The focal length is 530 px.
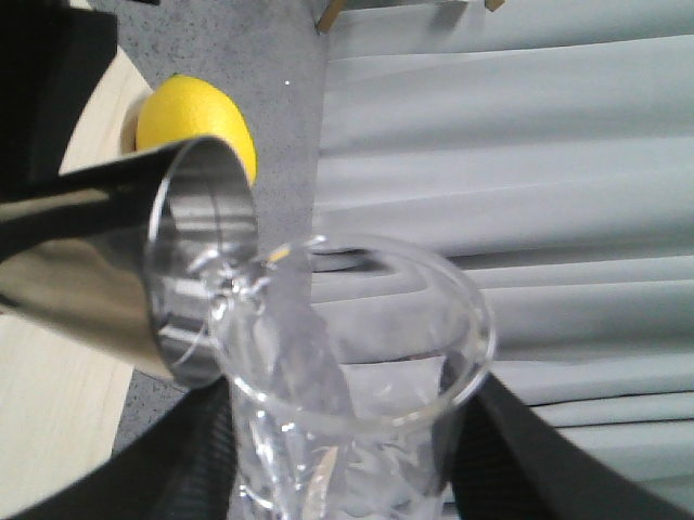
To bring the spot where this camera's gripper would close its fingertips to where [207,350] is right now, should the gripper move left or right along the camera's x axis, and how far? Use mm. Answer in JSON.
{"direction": "left", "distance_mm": 26}

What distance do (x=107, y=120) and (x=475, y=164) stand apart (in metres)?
0.54

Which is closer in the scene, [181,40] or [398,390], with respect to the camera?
[398,390]

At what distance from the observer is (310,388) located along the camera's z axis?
116 mm

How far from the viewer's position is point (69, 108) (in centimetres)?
10.7

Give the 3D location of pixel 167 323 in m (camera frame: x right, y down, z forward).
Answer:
(-0.032, 0.013, 0.092)

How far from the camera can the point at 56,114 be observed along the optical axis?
10.4cm

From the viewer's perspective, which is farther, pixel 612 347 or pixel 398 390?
pixel 612 347

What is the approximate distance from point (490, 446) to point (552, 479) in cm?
1.8

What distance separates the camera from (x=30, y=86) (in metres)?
0.10

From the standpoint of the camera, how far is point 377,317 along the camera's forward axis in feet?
0.37

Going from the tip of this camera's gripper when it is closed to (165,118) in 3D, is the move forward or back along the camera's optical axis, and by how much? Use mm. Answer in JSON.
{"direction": "forward", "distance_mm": 172}

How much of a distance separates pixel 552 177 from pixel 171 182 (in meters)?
0.67

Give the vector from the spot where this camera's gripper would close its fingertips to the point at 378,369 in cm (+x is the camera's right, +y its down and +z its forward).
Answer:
(0.6, -0.5, 0.1)

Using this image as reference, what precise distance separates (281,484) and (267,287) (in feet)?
0.12

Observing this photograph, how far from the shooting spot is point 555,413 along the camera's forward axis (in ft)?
1.74

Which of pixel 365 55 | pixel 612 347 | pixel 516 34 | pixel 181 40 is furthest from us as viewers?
pixel 365 55

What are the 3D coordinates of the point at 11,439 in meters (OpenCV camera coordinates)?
(-0.140, 0.079, 0.221)

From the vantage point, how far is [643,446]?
0.49 meters

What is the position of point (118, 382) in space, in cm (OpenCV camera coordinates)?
(-12.5, 7.3, 28.8)

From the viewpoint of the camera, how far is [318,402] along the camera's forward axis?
0.388 ft

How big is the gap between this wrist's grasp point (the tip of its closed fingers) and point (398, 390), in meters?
0.01

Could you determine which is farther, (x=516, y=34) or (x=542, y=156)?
(x=516, y=34)

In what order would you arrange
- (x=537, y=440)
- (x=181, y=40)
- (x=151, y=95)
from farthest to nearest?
1. (x=181, y=40)
2. (x=151, y=95)
3. (x=537, y=440)

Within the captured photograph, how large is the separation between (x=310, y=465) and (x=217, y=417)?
18 millimetres

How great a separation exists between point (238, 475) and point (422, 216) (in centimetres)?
59.4

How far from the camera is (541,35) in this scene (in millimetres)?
766
